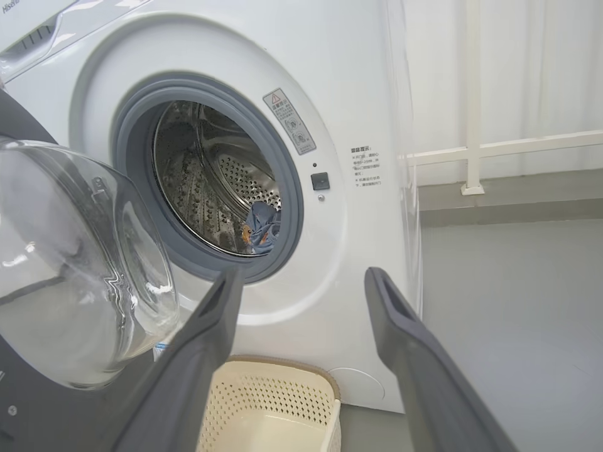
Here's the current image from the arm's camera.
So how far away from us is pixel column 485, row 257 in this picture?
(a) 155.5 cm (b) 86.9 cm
b
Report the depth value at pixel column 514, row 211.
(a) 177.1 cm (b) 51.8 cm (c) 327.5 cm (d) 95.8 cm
d
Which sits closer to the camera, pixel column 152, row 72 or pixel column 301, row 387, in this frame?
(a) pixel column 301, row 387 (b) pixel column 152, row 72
b
